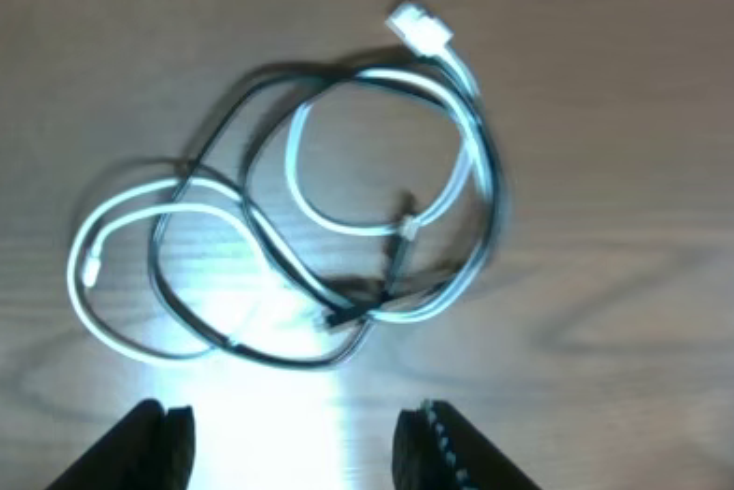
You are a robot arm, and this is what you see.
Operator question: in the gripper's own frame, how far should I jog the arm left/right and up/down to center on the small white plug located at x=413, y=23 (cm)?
5.6 right / 3.0 up
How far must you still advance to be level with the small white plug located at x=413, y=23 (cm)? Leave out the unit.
22.7
